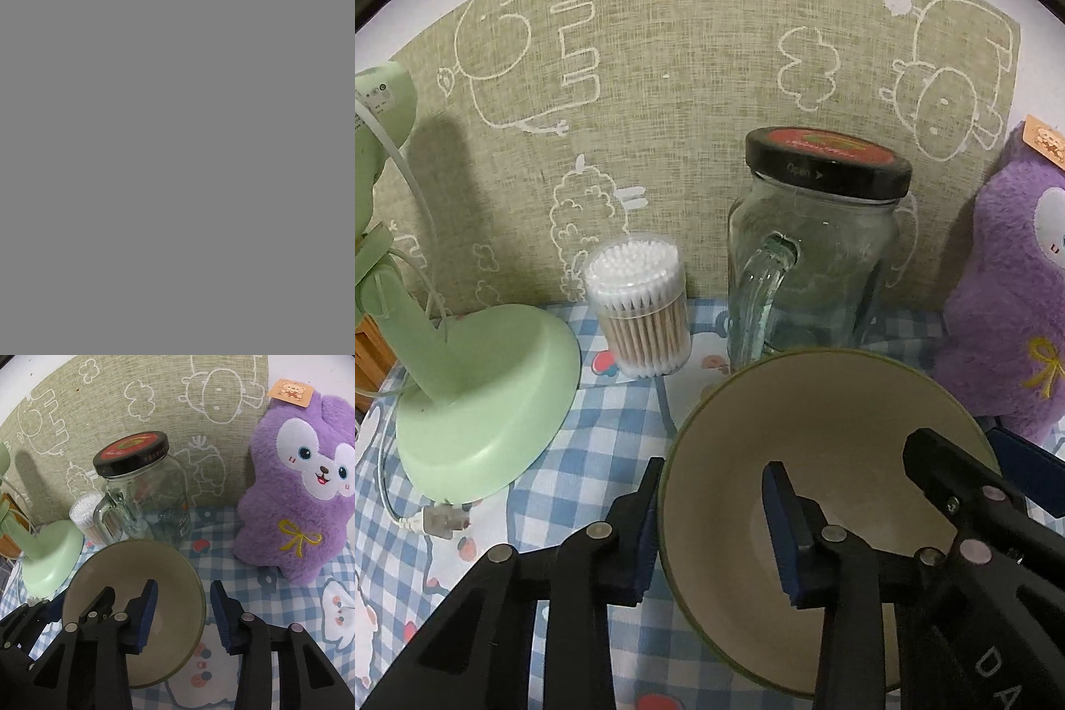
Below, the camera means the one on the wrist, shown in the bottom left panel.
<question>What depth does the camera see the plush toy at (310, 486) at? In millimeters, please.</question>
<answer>It's roughly 100 millimeters from the lens.</answer>
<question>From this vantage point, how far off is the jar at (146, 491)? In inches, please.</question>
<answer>I'd estimate 5.6 inches.</answer>
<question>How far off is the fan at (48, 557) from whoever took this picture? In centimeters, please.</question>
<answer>About 23.0 centimeters.</answer>
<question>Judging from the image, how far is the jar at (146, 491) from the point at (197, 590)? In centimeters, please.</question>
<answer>They're about 9.1 centimeters apart.</answer>
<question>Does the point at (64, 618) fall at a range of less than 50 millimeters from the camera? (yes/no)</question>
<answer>No.</answer>
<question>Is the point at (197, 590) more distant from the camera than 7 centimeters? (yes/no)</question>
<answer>Yes.</answer>
